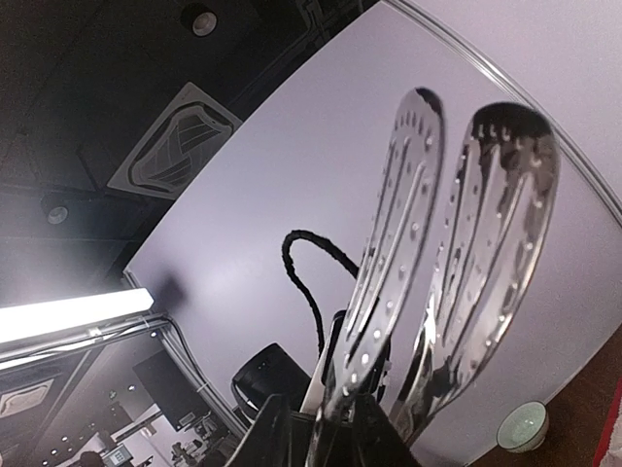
Of the spot at <190, 105> and the spot at <490, 404>, the camera is closer to the spot at <490, 404>.
Looking through the camera, the spot at <271, 20> is about 2.2 meters away.
Straight-line distance, the spot at <75, 79> to the spot at <271, 20>: 1.5 meters.
The distance from the camera to the spot at <75, 79> comes out to 1.5 meters.
The spot at <322, 268> is at a depth of 0.7 meters.
